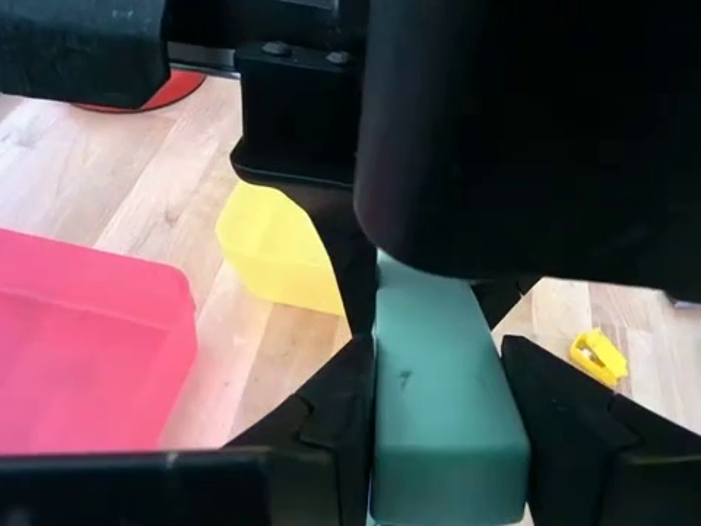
So which is further, point column 324, row 506 or point column 281, row 186?
point column 281, row 186
Tell me the distance from the camera to point column 396, row 200. Measure in cm. Leave out the unit.
4.5
What distance is point column 171, row 422 from the camera at (cm)? Leave out the unit.
29.0
Depth-wise, point column 81, row 352 or point column 305, row 171: which comes first?
point column 305, row 171
How far is point column 281, row 186 located from point column 362, row 291 (cm)? Leave out the unit.
4.5
Is point column 362, row 291 out past 5 centimeters from the camera? Yes or no?
Yes.
